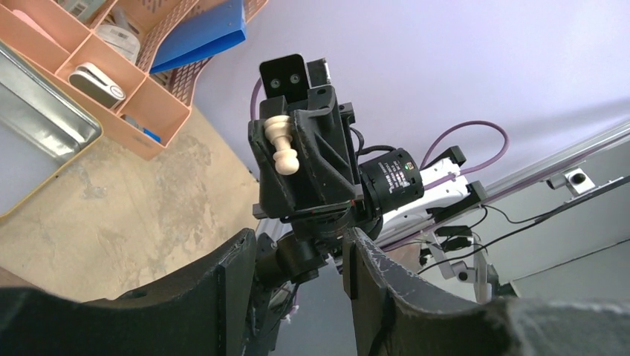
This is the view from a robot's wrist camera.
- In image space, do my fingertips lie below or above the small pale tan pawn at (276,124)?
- Below.
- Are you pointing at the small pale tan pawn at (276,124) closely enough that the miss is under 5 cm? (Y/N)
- Y.
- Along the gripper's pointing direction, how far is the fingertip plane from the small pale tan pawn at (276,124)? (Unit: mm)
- 40 mm.
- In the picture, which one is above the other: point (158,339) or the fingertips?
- The fingertips.
